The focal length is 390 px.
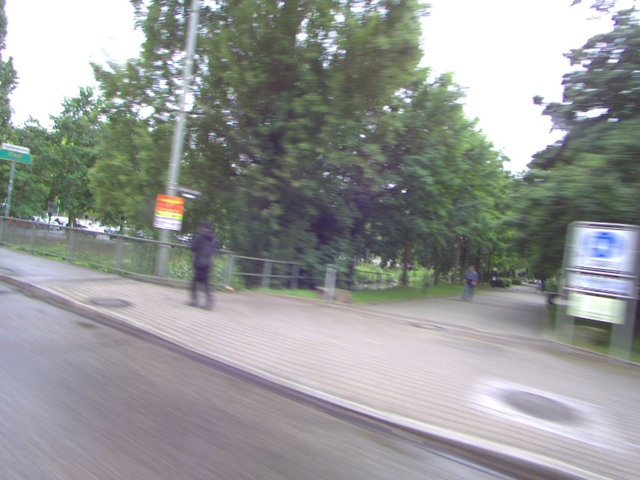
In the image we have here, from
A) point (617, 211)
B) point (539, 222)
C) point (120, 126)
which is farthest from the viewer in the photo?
point (120, 126)

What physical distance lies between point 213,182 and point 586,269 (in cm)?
1183

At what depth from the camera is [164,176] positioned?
11716mm

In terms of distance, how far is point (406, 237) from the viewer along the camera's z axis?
26464 mm

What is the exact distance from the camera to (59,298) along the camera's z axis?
6965 millimetres

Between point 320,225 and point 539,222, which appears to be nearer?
point 539,222

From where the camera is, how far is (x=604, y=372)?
21.5 feet

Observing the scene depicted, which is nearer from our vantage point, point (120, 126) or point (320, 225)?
point (120, 126)

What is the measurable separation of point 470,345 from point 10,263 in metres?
11.0

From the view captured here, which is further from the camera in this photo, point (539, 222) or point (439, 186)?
point (439, 186)

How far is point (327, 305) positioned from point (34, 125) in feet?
126

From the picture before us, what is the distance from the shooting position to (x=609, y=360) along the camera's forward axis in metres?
7.21

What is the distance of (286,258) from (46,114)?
3754 cm

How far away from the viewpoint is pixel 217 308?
25.4ft

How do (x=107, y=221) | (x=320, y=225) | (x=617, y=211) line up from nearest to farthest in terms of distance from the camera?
(x=617, y=211) < (x=320, y=225) < (x=107, y=221)

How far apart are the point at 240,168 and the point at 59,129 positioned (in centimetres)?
3586

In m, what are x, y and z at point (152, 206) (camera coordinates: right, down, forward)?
(-5.41, -1.04, 12.59)

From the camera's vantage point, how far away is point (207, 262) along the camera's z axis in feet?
24.3

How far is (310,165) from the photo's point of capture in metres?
12.1

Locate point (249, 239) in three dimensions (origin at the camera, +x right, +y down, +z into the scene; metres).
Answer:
(-2.27, -0.03, 12.57)

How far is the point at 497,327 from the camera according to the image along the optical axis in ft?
34.9

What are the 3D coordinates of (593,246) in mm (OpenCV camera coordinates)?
(4925, 109, 7258)

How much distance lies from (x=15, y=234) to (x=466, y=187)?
2241 centimetres
